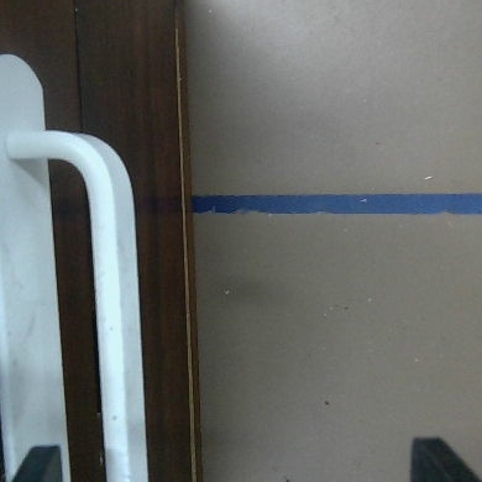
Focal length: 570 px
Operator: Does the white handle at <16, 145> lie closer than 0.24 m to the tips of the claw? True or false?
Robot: true
